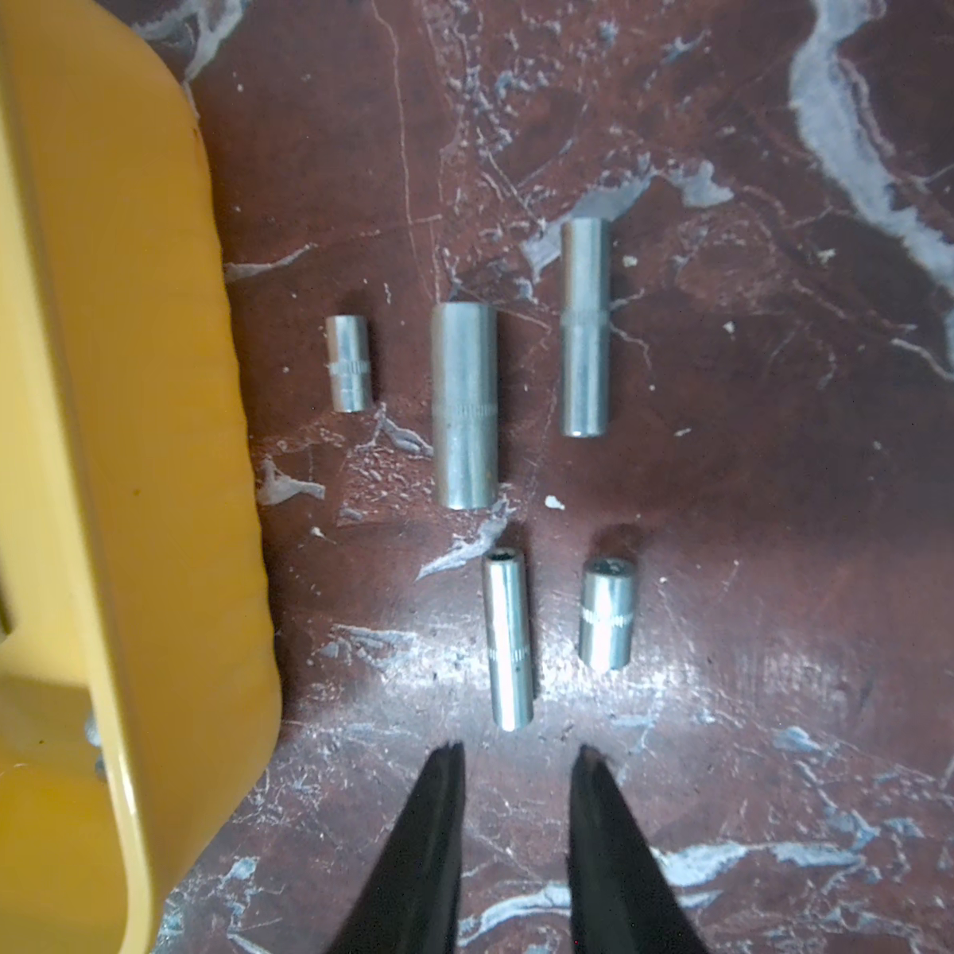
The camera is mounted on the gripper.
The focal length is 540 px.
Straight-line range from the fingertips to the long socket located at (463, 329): 9.0 cm.
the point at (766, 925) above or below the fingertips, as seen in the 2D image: Below.
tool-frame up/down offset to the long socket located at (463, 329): Up 5.8 cm.
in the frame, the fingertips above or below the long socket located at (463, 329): Below.
